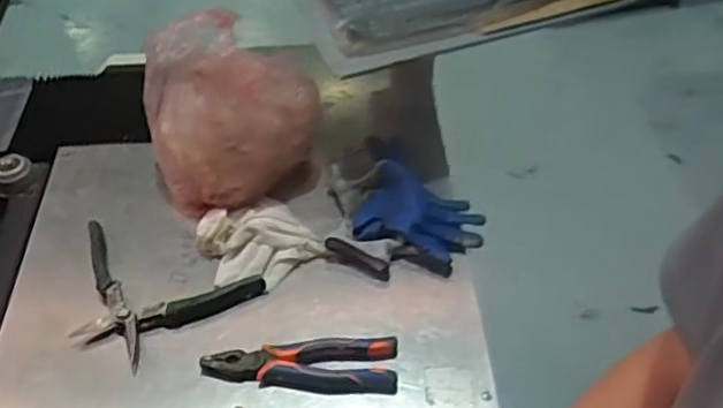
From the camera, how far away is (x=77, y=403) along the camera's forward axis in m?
0.702

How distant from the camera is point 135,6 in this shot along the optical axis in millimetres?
2543

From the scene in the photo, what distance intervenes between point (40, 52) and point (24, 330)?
6.221ft

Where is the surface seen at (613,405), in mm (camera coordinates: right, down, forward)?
(176, 140, 502)

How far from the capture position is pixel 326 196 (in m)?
0.878

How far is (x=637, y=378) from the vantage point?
19.52 inches

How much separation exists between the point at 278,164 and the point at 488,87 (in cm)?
112.7

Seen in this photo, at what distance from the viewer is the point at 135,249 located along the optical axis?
2.656 ft

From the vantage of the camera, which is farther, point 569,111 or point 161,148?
point 569,111

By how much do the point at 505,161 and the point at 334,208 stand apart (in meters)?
1.150

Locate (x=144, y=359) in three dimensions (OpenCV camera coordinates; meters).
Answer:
(-0.221, 0.158, 0.731)

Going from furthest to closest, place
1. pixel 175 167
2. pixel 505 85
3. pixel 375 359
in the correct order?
pixel 505 85 > pixel 175 167 > pixel 375 359

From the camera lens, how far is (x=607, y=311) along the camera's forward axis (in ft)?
6.024

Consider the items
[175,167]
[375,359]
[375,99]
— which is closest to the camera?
[375,359]

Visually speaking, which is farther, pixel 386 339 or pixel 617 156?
pixel 617 156

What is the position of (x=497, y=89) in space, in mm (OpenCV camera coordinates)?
(357, -300, 1879)

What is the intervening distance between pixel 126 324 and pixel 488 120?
1.337 meters

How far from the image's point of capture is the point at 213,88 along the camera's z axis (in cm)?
78.6

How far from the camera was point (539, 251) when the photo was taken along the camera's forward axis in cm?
192.4

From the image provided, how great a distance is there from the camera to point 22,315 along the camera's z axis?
0.756 m

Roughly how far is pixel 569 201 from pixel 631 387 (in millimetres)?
1509

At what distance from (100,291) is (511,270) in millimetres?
1321

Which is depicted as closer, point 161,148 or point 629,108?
point 161,148
